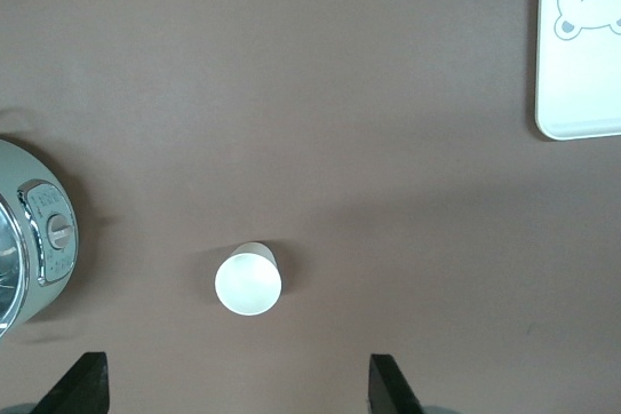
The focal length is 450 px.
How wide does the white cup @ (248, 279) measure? 2.9in.
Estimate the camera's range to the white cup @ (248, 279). 19.8in.
